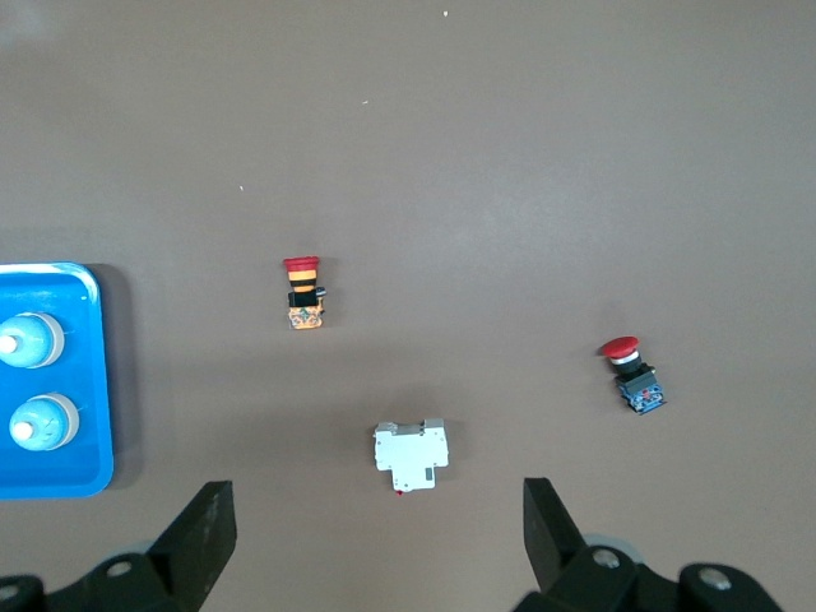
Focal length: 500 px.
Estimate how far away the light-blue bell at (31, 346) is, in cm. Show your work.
Real size ≈ 6.1 cm
Opposite edges: (31, 313), (31, 367)
Size in pixels = 367 − 313 = 54 px
Depth = focal length × real size / size in pixels = 500 × 6.1 / 54 = 56.5 cm
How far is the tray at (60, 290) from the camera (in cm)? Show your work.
Real size ≈ 26.3 cm
Opposite edges: (56, 263), (56, 496)
Size in pixels = 496 − 263 = 233 px
Depth = focal length × real size / size in pixels = 500 × 26.3 / 233 = 56.4 cm
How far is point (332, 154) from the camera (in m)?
0.544
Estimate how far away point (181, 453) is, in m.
0.574
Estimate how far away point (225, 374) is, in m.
0.566
